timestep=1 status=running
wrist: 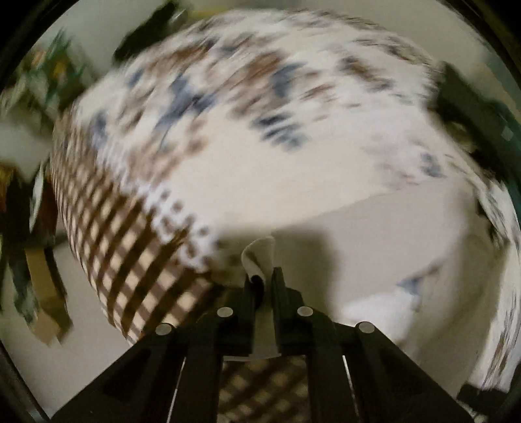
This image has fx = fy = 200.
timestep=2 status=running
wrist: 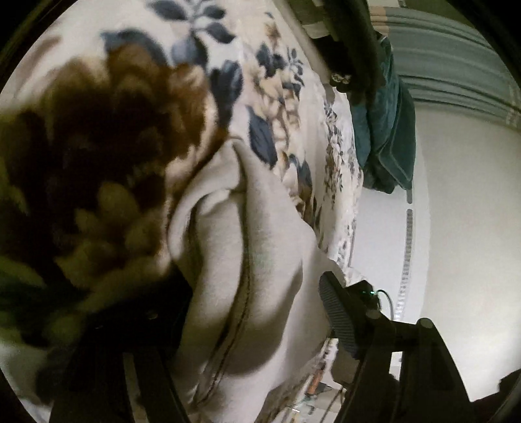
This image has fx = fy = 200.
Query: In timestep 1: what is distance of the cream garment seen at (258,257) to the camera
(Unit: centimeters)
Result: Approx. 13.3 cm
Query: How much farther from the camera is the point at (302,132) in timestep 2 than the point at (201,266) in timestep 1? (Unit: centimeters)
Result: 5.3 cm
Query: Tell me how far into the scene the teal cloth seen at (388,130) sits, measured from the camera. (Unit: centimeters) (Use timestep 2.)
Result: Approx. 63.3 cm
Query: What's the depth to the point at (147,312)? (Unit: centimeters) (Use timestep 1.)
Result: Approx. 14.8 cm
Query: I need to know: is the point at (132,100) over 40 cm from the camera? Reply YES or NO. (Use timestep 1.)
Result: NO
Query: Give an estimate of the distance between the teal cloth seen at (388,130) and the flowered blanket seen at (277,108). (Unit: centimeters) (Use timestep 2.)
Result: Approx. 73.7 cm
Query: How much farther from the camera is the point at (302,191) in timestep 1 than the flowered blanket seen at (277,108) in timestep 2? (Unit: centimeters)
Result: 3.7 cm
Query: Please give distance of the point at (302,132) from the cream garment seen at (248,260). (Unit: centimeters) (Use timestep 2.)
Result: Approx. 18.2 cm
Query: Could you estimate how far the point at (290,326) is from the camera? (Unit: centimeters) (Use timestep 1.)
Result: Approx. 7.4 cm
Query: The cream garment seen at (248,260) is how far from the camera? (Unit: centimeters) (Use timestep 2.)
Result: Approx. 10.0 cm
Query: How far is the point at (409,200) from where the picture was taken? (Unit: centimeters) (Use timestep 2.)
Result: Approx. 89.8 cm
